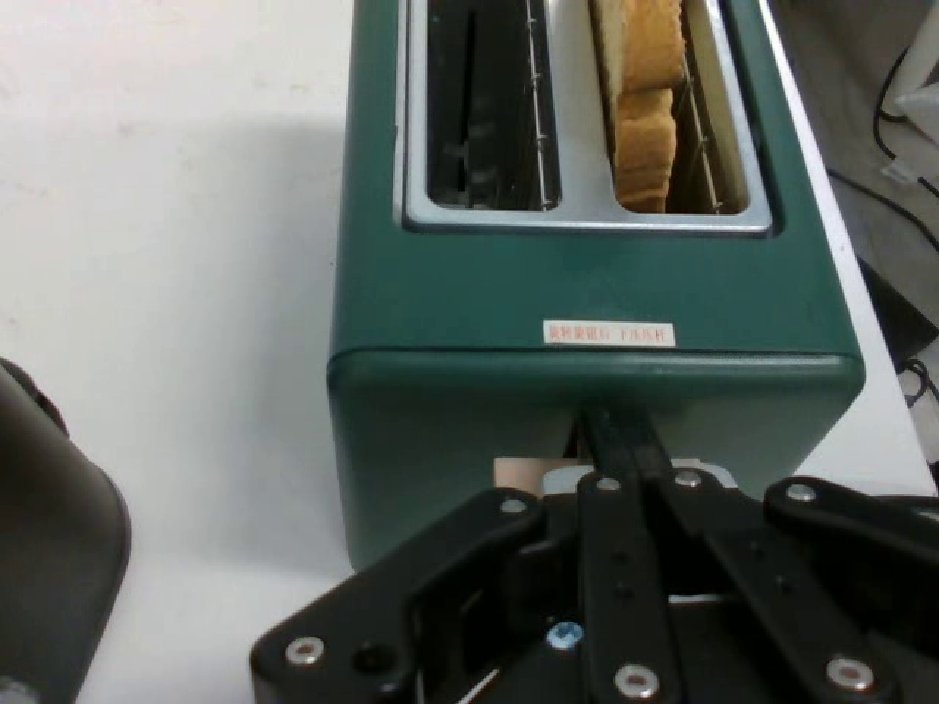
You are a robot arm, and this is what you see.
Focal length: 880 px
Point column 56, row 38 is 0.000 m above the table.
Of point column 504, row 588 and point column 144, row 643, point column 504, row 588 is higher.
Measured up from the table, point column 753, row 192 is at 0.158 m.
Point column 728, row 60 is 0.158 m above the table.
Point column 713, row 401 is 0.148 m above the table.
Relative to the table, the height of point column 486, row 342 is 0.158 m.
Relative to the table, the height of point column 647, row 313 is 0.158 m.
